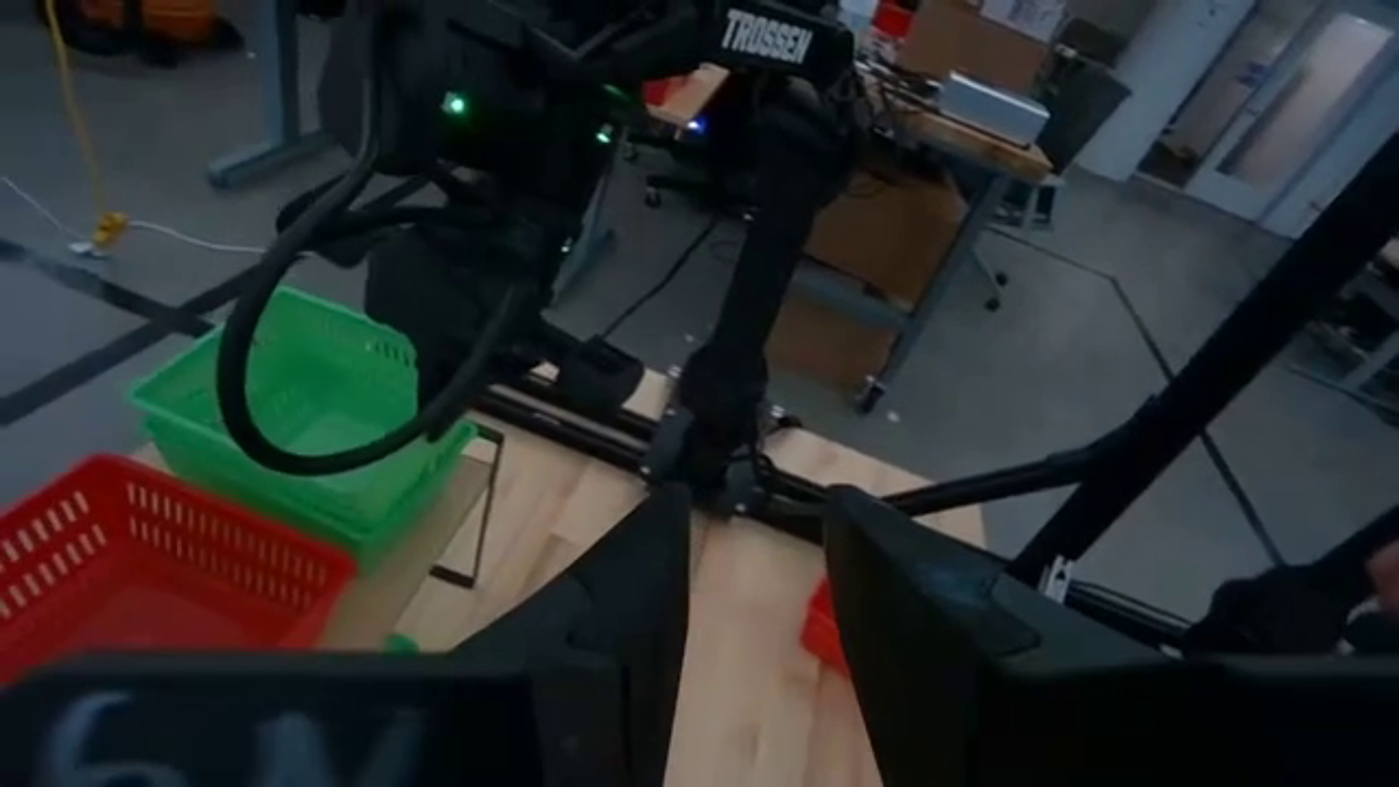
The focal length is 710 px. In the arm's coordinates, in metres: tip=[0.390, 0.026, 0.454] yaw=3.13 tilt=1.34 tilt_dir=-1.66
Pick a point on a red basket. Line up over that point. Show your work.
Red basket: at (143, 567)
Spot straight below the gripper: below the image
Error right in the image ≈ -0.241 m
Error up in the image ≈ 0.190 m
Image right, in the arm's axes = (cos(yaw), sin(yaw)) = (cos(3.13), sin(3.13)) = (-1.000, 0.012)
Image up, in the arm's axes = (-sin(yaw), cos(yaw)) = (-0.012, -1.000)
Move = error right × image right + error up × image up = -0.241 × (-1.000, 0.012) + 0.190 × (-0.012, -1.000) = (0.239, -0.193) m
New position = tip + move = (0.390, 0.026) + (0.239, -0.193) = (0.629, -0.167) m
Distance to move = √(0.239² + (-0.193)²) = 0.307 m
Lined up already (within 0.02 m)? 0.307 ≥ 0.02, so no
